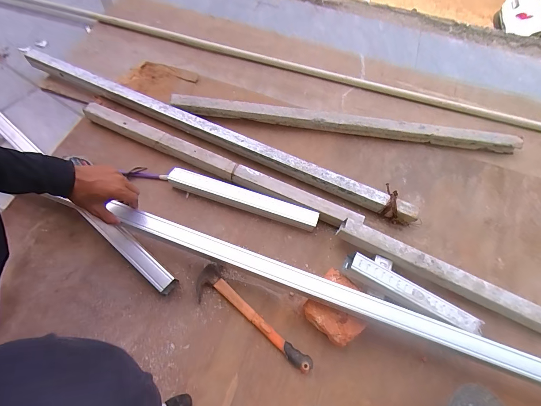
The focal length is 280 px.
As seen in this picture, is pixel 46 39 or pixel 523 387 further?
pixel 46 39

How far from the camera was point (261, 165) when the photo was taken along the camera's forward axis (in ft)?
2.266

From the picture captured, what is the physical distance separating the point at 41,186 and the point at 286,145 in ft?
1.742

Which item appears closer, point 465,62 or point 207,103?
point 207,103

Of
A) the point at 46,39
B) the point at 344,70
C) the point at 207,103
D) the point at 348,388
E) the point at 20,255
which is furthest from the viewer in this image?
the point at 46,39

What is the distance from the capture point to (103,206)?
1.558ft

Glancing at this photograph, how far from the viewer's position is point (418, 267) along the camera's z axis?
0.548 metres

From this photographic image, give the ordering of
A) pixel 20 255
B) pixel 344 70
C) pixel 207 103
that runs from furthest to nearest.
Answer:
pixel 344 70, pixel 207 103, pixel 20 255

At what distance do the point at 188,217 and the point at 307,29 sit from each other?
0.801 metres

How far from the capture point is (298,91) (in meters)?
0.855

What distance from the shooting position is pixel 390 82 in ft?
2.914

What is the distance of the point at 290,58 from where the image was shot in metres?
0.915

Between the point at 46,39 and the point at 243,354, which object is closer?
the point at 243,354

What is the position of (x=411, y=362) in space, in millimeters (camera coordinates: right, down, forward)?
(262, 296, 515)

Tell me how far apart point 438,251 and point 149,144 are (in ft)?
2.352

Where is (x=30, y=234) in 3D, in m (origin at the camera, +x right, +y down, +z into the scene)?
(-0.512, 0.067, 0.576)

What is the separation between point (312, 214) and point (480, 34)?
1096mm

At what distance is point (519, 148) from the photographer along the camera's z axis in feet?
2.523

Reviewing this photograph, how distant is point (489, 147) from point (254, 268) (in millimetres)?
713

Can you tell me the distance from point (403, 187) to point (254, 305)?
0.457m

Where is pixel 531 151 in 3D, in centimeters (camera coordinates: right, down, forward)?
(71.7, -14.0, 79.5)

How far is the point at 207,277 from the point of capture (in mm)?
548

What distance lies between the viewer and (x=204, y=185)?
0.615 m
